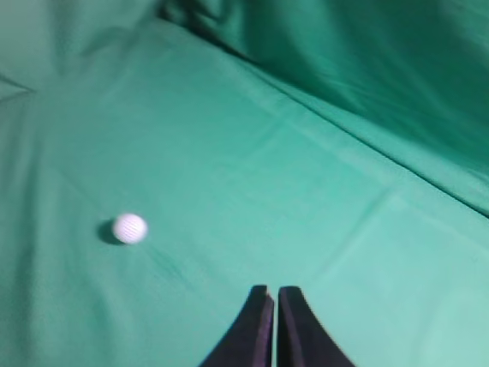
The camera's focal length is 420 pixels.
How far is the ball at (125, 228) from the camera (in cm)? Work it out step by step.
Physical size: about 4.5 cm
Edges: (113, 228), (147, 228)
Apparent size = 147 - 113 = 34 px
Depth = focal length * physical size / apparent size = 420 * 4.5 / 34 = 55.6 cm
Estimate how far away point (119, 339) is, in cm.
53.1
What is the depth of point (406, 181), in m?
0.68
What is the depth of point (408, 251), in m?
0.61
